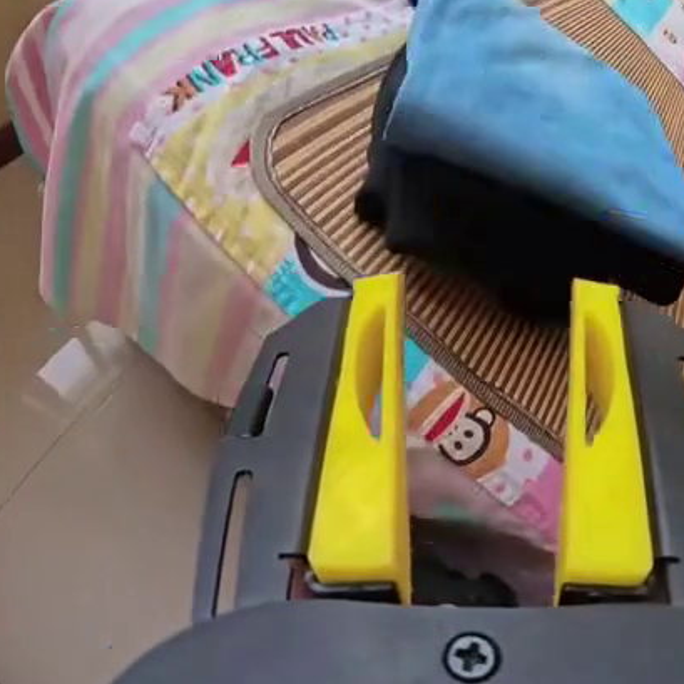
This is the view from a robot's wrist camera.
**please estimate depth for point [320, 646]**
5.4 centimetres

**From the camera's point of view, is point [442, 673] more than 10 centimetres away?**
No

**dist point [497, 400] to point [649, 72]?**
72.1 centimetres

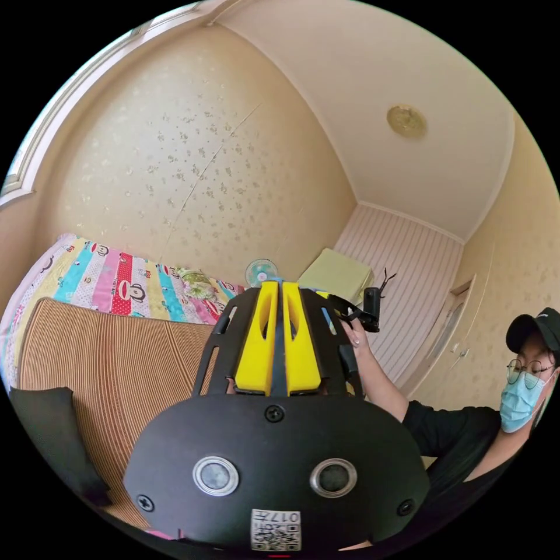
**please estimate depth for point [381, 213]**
261.1 centimetres

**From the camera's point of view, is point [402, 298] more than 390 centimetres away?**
No

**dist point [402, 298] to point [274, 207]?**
236.2 centimetres

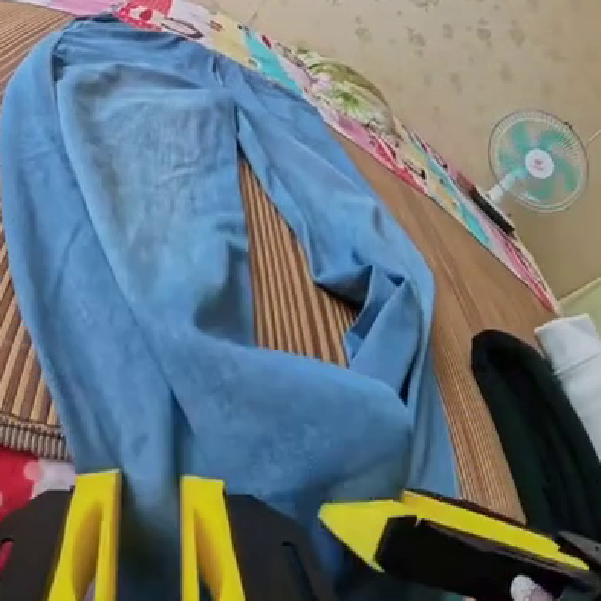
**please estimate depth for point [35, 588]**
5.8 centimetres

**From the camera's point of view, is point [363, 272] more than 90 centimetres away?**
No

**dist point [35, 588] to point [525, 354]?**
54.4 centimetres

